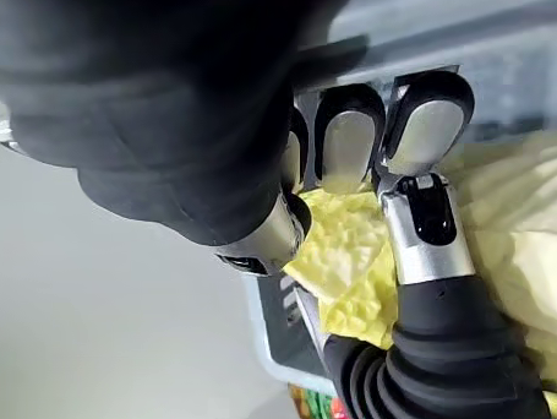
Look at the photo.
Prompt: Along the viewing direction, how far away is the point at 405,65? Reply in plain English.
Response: The estimated depth of the point at 405,65 from the camera is 6.7 cm.

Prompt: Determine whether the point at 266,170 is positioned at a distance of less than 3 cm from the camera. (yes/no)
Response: no

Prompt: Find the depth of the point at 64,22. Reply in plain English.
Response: The distance from the camera to the point at 64,22 is 4.3 cm.

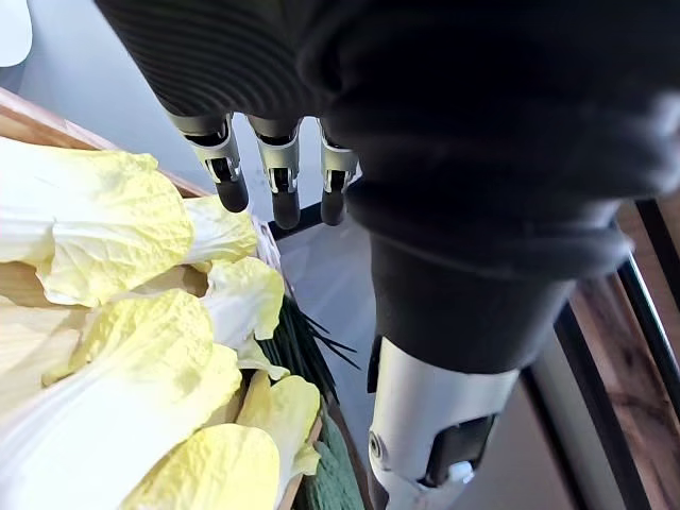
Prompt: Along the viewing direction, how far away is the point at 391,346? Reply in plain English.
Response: The estimated depth of the point at 391,346 from the camera is 8.5 cm.

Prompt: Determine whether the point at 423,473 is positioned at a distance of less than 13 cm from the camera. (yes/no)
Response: yes

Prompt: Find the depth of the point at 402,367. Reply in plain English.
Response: The distance from the camera to the point at 402,367 is 8.4 cm.

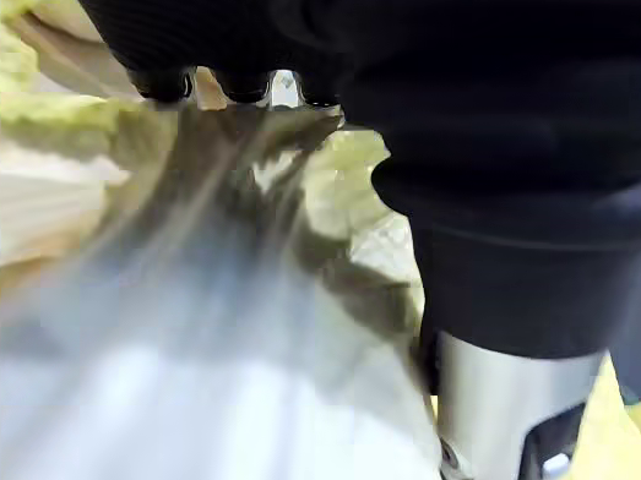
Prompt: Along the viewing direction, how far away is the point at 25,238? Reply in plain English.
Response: The estimated depth of the point at 25,238 from the camera is 10.1 cm.

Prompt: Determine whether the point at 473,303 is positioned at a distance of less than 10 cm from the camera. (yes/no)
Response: yes

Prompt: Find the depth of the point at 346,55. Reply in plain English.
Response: The distance from the camera to the point at 346,55 is 6.1 cm.

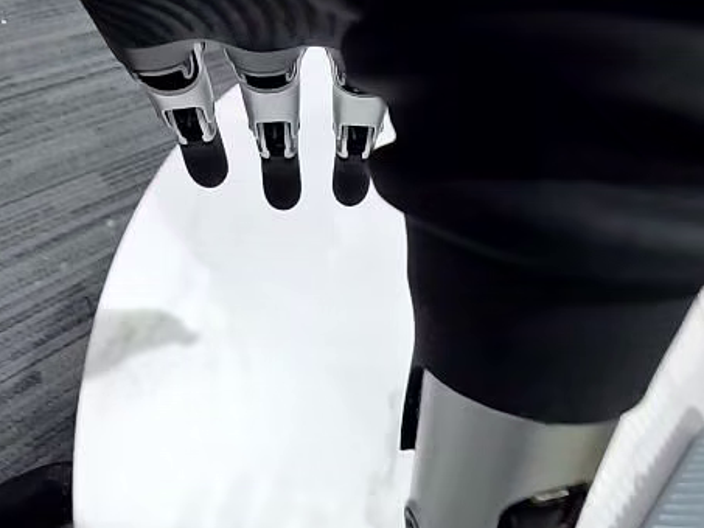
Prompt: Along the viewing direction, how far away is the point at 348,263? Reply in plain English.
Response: The estimated depth of the point at 348,263 from the camera is 33.4 cm.

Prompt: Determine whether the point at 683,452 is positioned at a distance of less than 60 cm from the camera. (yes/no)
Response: yes

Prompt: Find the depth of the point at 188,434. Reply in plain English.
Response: The distance from the camera to the point at 188,434 is 25.3 cm.

